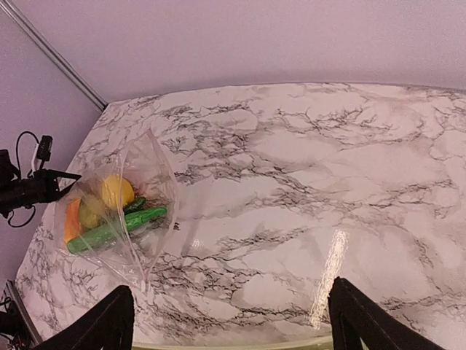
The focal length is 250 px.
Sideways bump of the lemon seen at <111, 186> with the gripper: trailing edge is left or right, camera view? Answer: right
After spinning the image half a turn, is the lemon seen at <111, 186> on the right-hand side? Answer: yes
